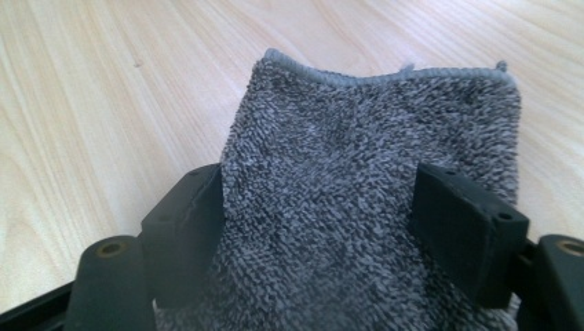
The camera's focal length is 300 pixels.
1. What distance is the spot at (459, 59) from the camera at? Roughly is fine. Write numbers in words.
sixteen centimetres
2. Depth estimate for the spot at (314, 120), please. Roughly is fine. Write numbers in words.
twelve centimetres
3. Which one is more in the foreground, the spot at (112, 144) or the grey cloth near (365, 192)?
the grey cloth near (365, 192)
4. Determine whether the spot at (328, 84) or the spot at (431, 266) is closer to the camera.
the spot at (431, 266)
